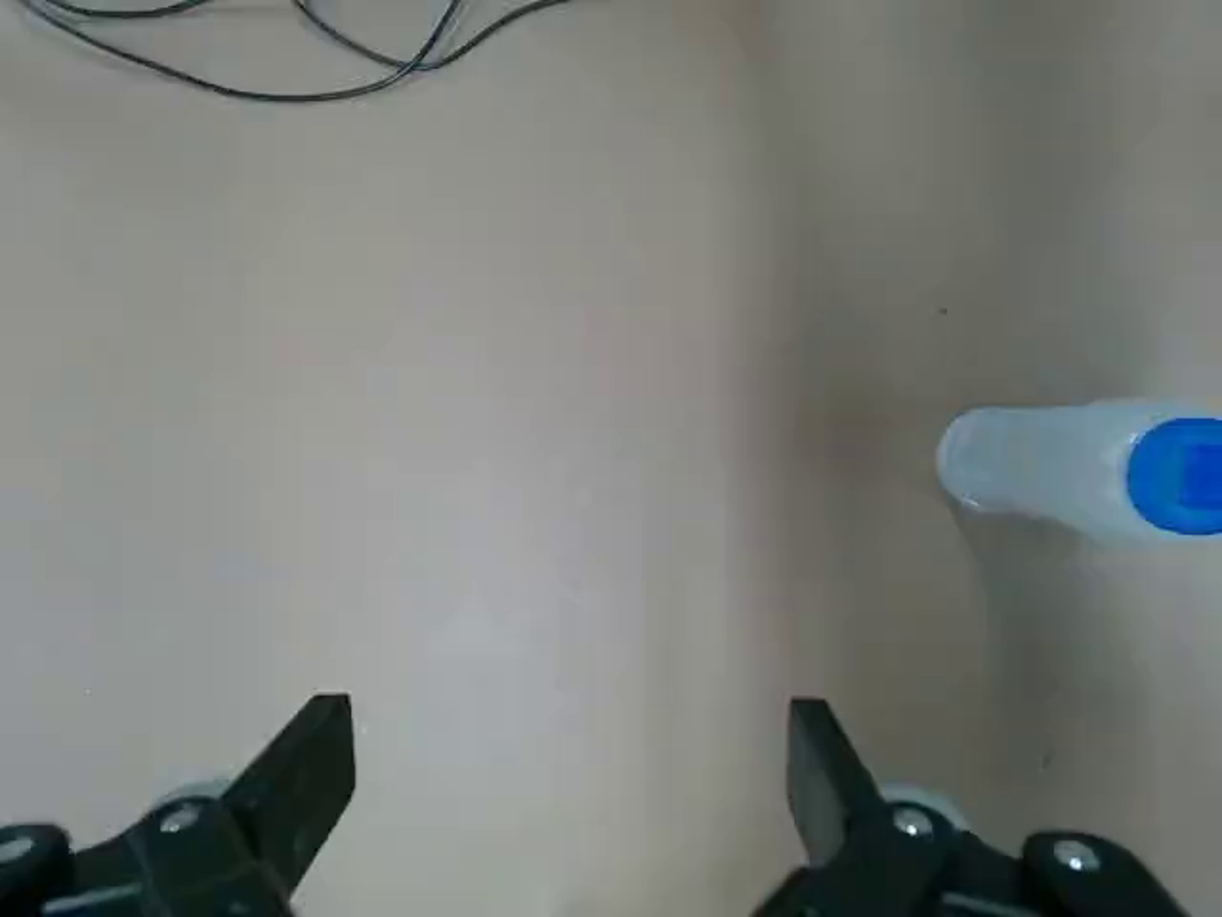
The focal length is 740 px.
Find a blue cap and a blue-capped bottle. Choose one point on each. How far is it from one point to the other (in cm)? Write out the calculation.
Blue cap: pixel (1177, 457), depth ≈ 38.3 cm
Blue-capped bottle: pixel (1114, 469), depth ≈ 40.9 cm
Offset across the image ≈ 1.6 cm
Depth offset = 40.9 - 38.3 = 2.6 cm
Total distance = sqrt(offset across the image^2 + depth offset^2) = sqrt(1.6^2 + 2.6^2) = 3.1 cm
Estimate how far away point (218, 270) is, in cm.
64.3
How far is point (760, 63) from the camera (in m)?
0.619
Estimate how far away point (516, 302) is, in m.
0.635
